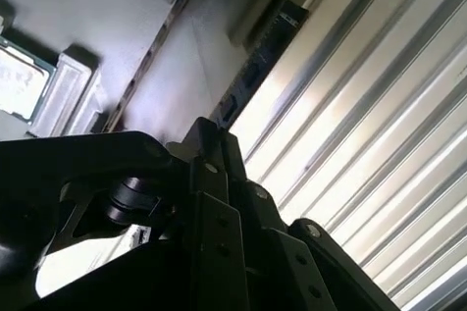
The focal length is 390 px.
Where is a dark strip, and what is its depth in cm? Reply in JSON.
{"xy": [262, 59], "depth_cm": 14.2}
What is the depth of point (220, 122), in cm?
15.8
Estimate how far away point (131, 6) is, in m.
0.189
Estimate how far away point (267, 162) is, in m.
0.238
